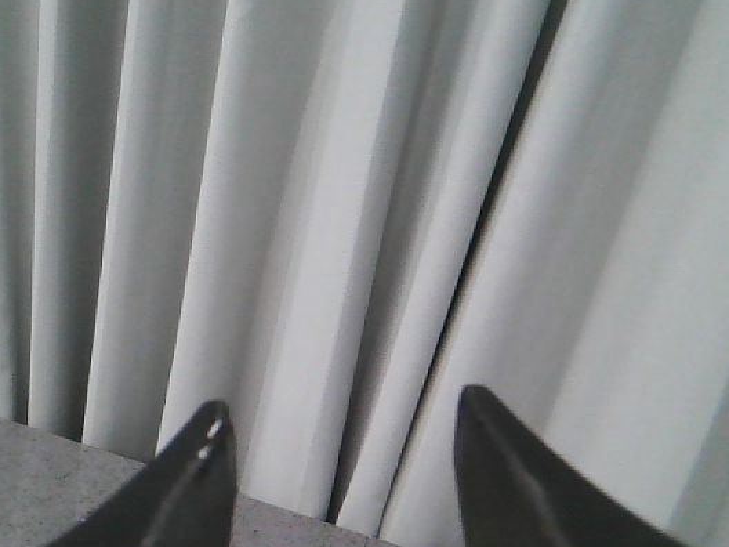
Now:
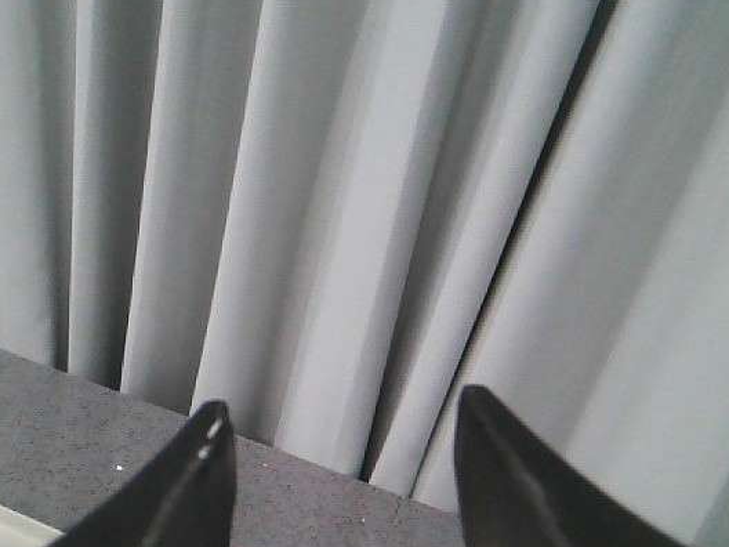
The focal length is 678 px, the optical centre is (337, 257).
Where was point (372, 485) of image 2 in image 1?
[338, 526]
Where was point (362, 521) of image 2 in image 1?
out of view
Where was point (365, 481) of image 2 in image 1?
[331, 522]
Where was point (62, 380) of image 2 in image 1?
[23, 433]
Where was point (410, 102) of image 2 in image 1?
[364, 151]
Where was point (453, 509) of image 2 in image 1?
[419, 546]
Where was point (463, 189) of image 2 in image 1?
[417, 232]
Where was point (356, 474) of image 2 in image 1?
[323, 516]
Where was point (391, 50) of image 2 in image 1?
[344, 102]
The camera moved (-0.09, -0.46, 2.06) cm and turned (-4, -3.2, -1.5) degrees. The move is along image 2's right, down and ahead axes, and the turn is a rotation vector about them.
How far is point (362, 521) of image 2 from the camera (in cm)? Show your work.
Same point in image 1: out of view, so can't triangulate
Depth by eye ≈ 61.4 cm
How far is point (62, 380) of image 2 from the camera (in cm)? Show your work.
Same point in image 1: (23, 433)
Lens distortion: small
Without the rotation = (23, 433) rotated by (4, 3.2, 1.5) degrees = (68, 372)
Parallax in y = 372 − 380 = -8 px, too small to triangulate
Depth by eye ≈ 71.6 cm
